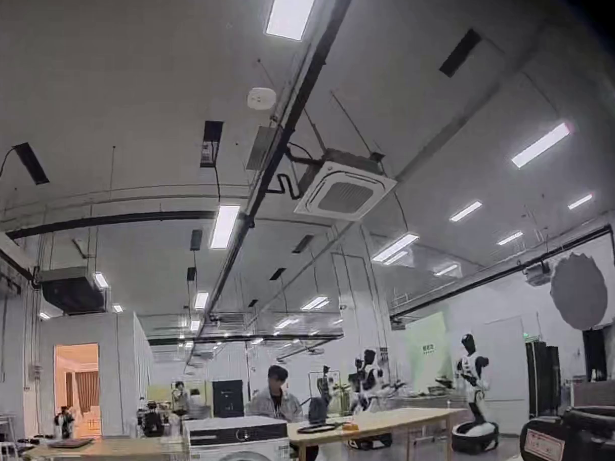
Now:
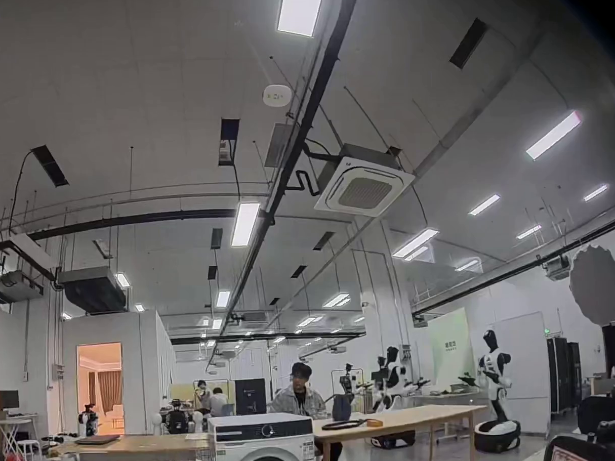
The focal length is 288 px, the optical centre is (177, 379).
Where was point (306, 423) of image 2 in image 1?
[282, 427]
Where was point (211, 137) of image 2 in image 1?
[193, 139]
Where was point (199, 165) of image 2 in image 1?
[180, 166]
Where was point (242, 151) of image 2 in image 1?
[224, 153]
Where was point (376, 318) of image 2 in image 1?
[354, 320]
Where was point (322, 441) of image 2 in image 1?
[297, 444]
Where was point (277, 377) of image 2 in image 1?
[254, 378]
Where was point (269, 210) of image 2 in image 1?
[249, 213]
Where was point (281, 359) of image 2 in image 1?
[259, 360]
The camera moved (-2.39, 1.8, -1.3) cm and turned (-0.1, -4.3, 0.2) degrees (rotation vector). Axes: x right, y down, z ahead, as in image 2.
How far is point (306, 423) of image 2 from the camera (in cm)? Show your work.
In image 1: (282, 427)
Lens distortion: too large to triangulate
Estimated depth ≈ 155.5 cm
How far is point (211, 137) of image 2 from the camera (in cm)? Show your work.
In image 1: (193, 139)
Lens distortion: too large to triangulate
Estimated depth ≈ 379.2 cm
